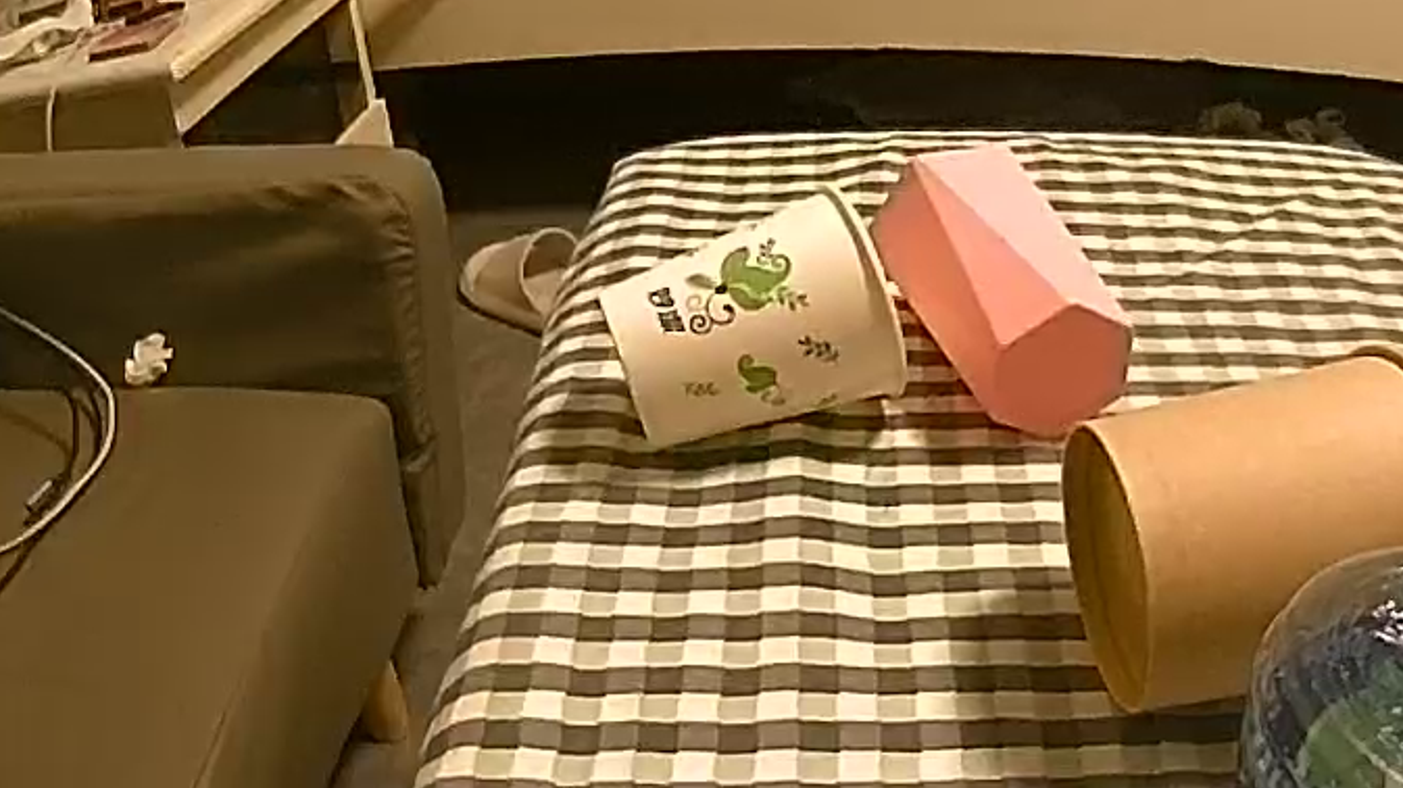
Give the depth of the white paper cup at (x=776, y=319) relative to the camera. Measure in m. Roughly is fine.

0.37 m

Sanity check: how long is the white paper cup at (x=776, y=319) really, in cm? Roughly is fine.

8 cm

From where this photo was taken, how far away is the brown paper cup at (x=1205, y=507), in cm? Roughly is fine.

27 cm

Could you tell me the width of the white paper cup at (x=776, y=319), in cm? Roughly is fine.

6 cm

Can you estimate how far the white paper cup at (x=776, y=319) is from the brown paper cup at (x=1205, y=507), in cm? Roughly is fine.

15 cm

